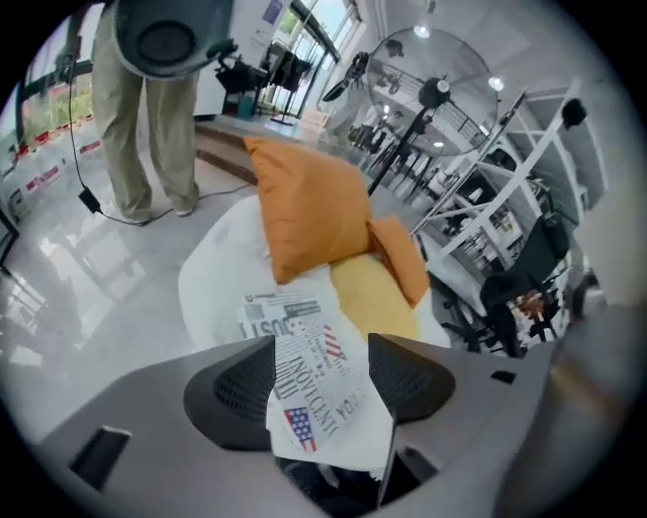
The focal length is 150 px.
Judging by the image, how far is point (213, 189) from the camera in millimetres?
851

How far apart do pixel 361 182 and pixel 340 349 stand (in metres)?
0.571

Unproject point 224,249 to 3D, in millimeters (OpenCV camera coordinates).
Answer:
(-223, -23, 310)

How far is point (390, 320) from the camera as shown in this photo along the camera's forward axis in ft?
1.398

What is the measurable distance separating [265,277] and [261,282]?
1.6cm

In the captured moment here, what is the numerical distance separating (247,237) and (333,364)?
34.7 centimetres

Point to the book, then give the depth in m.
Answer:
[302, 365], 0.231 m

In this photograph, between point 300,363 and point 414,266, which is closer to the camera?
point 300,363

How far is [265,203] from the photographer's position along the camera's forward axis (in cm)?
33.5

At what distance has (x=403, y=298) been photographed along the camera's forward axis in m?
0.493

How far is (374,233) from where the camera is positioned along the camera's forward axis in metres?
0.521

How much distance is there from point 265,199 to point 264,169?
0.080 metres

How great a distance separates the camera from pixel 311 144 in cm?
147.9

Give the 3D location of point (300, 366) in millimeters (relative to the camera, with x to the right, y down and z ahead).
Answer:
(-39, 183, 228)

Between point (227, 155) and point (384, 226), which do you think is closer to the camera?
point (384, 226)

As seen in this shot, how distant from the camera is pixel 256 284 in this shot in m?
0.303

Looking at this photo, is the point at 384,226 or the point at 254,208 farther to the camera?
the point at 384,226

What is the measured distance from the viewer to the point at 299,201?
0.342 metres
